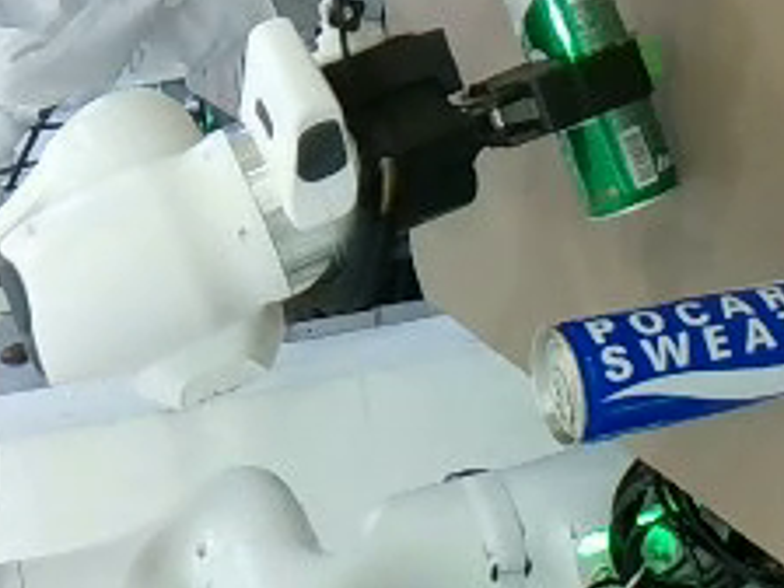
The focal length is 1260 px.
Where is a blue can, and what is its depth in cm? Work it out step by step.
Pixel: (670, 362)
Edges: (679, 303), (700, 413)
Size in pixels = √((700 - 679)² + (413 - 303)²) = 112 px
Physical size ≈ 4.7 cm
Depth = focal length · physical size / size in pixels = 1260 · 4.7 / 112 = 52.9 cm
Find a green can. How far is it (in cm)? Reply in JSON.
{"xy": [558, 1], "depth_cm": 58.0}
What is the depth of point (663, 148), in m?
0.62
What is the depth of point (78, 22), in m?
1.72
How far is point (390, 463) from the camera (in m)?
2.12
